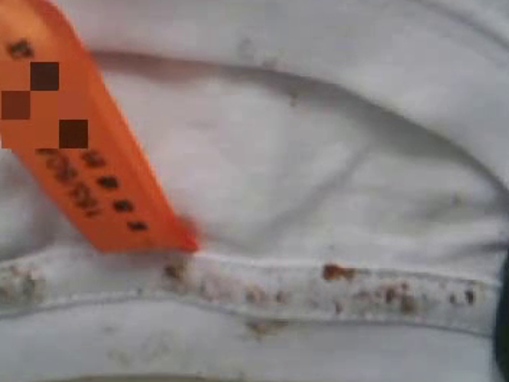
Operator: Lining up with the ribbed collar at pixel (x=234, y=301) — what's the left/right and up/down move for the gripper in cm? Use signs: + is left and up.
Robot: (-0.1, -0.5)
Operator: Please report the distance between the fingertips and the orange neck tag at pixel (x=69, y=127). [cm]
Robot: 4.0
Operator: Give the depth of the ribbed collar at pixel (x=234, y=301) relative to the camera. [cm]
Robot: 12.6
